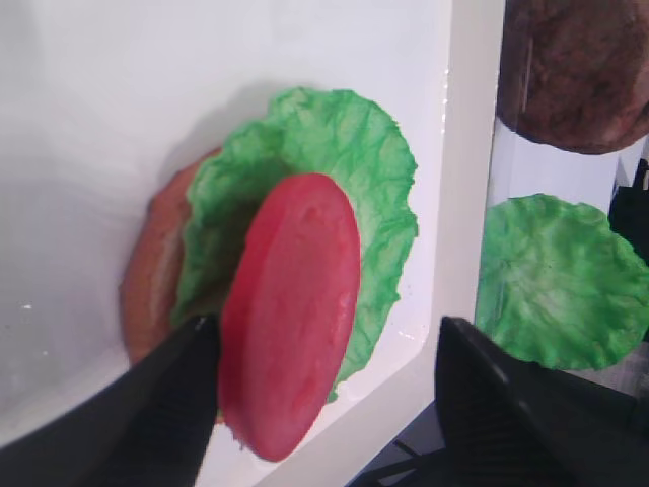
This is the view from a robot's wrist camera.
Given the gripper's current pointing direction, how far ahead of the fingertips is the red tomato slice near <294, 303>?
Approx. 0.5 inches.
